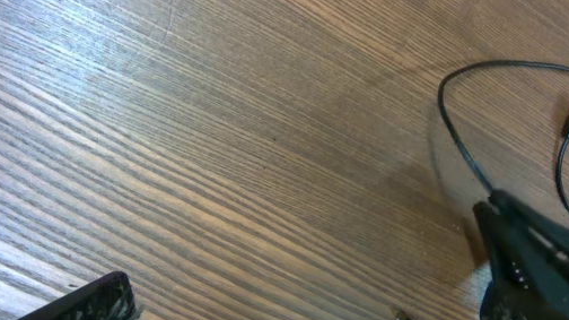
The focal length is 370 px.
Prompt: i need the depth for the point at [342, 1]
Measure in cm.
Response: 25 cm

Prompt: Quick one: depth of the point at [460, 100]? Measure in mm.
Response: 262 mm

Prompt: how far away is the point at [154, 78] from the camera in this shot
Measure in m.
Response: 0.22 m

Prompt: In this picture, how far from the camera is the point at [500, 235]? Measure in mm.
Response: 211 mm

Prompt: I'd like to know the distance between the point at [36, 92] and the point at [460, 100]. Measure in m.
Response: 0.27 m

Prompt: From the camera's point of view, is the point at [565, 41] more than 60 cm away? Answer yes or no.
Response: no

